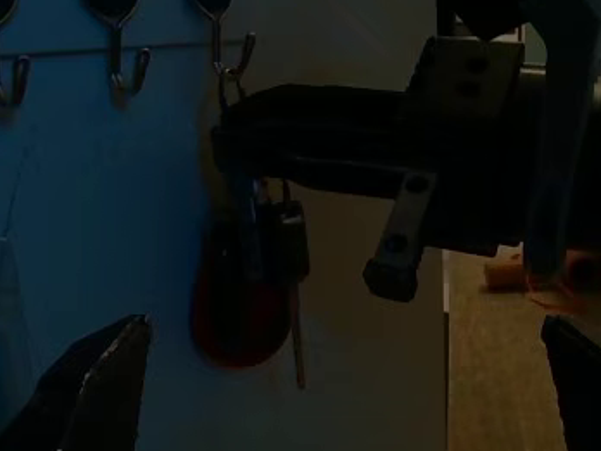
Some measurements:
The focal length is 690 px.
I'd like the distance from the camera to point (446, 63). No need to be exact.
about 21 cm

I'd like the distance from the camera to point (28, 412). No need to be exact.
about 8 cm

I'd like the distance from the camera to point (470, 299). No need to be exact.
about 74 cm

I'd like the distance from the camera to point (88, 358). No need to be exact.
about 9 cm

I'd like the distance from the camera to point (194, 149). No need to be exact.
about 28 cm

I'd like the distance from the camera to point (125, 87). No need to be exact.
about 25 cm

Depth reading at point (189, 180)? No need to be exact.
about 28 cm

